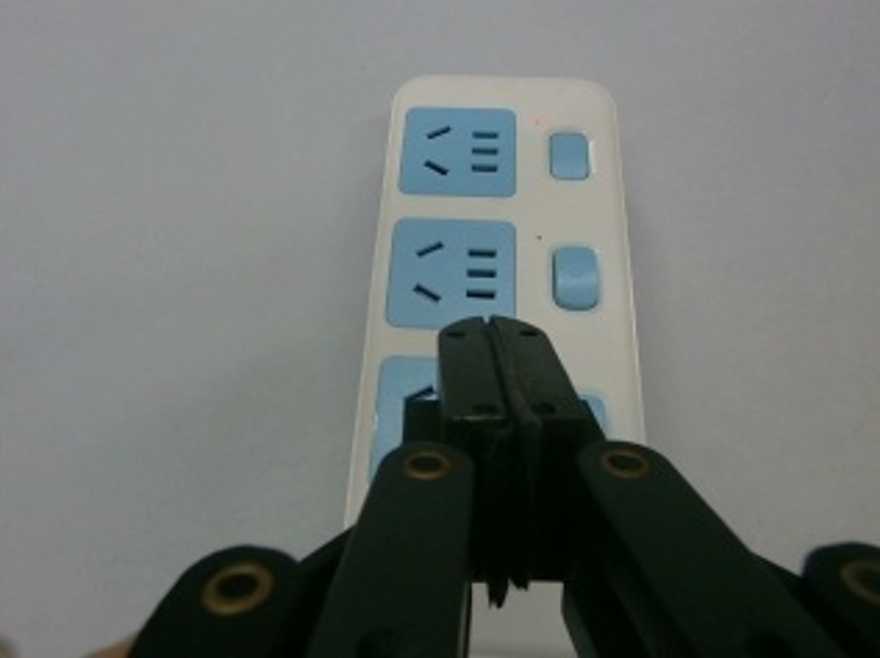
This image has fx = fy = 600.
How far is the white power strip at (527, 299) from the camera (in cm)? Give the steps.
Real size ≈ 7.1 cm
Edges: (370, 299), (631, 299)
Size in pixels = 631 - 370 = 261 px
Distance = focal length * real size / size in pixels = 600 * 7.1 / 261 = 16.3 cm
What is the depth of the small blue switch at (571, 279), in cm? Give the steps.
Real size ≈ 1.2 cm
Edges: (553, 279), (598, 279)
Size in pixels = 598 - 553 = 45 px
Distance = focal length * real size / size in pixels = 600 * 1.2 / 45 = 16.0 cm
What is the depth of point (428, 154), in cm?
18.2
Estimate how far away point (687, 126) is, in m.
0.22
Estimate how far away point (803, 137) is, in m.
0.22
